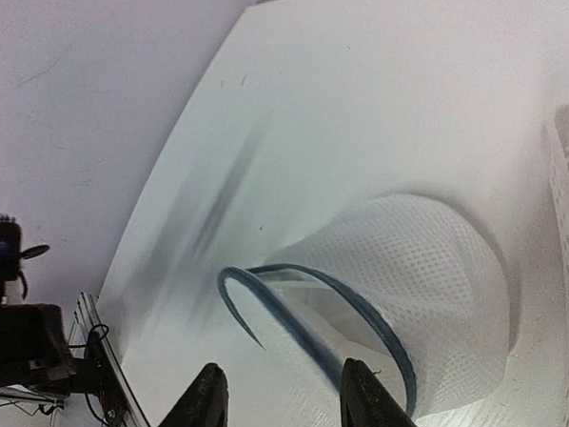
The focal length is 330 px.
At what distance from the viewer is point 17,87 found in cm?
38.2

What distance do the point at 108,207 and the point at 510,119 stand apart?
63.3cm

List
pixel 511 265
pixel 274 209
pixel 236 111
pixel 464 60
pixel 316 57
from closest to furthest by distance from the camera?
pixel 511 265, pixel 464 60, pixel 274 209, pixel 316 57, pixel 236 111

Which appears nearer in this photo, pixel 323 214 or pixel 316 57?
pixel 323 214

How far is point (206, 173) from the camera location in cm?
46.1

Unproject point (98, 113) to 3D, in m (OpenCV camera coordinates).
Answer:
(-0.327, -0.175, 0.495)

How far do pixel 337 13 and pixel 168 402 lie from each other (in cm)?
57.2

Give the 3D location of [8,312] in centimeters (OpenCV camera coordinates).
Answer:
(-22.8, 8.2, 19.4)

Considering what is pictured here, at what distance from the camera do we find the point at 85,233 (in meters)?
0.551

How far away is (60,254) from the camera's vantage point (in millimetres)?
527

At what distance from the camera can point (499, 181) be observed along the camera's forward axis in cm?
21.3

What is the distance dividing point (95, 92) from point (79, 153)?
0.111 m

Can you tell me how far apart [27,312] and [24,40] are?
0.440m

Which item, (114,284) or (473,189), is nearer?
(473,189)

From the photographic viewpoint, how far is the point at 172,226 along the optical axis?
0.476 meters

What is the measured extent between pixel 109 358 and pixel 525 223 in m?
0.602

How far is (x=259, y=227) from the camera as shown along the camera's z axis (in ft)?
1.172

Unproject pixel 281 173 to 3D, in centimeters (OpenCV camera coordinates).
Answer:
(-0.4, -4.4, 36.3)

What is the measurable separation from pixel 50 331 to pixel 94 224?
1.307 ft

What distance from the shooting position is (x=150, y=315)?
444 mm

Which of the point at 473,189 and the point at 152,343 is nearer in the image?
the point at 473,189

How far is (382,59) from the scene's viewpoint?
0.321 metres

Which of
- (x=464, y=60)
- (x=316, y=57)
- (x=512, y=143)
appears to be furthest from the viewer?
(x=316, y=57)
